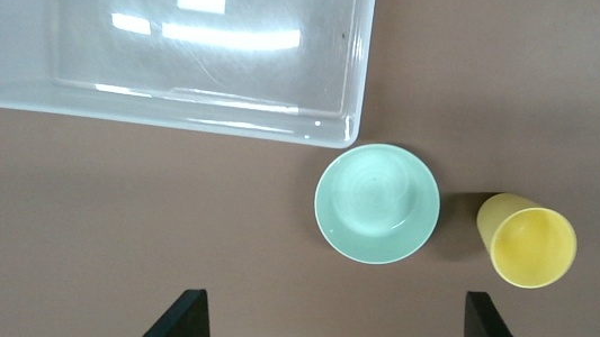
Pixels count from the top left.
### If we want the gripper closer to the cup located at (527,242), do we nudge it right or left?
Right.

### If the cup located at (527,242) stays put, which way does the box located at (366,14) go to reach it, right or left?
Right.

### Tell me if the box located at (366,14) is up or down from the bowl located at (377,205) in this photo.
Up.

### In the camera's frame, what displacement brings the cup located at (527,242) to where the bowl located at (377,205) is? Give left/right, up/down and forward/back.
Left 0.155 meters, then up 0.038 meters, then forward 0.010 meters.

